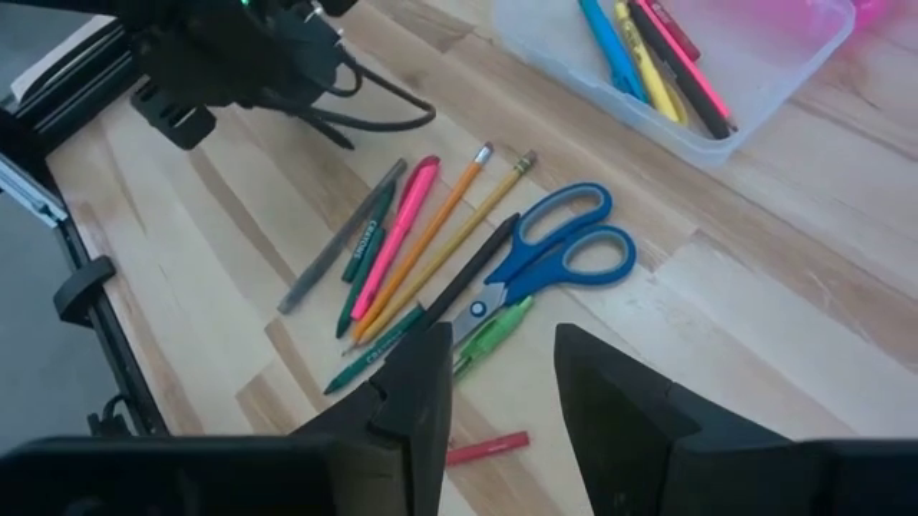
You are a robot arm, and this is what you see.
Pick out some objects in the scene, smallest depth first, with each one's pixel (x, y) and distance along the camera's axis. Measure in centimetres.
1. red crayon: [517, 440], 27.2 cm
2. green highlighter: [494, 333], 29.7 cm
3. blue scissors: [528, 268], 30.9 cm
4. black pen: [707, 103], 31.2 cm
5. dark green marker: [393, 336], 31.7 cm
6. yellow highlighter: [657, 89], 32.5 cm
7. clear plastic container: [756, 55], 32.7 cm
8. blue marker: [624, 76], 33.7 cm
9. yellow pencil: [527, 162], 34.3 cm
10. red crayon: [670, 25], 34.9 cm
11. dark green marker: [375, 245], 35.1 cm
12. orange pencil: [482, 156], 35.6 cm
13. dark green marker: [377, 218], 35.8 cm
14. pink highlighter: [426, 172], 35.9 cm
15. gray pen: [327, 257], 36.1 cm

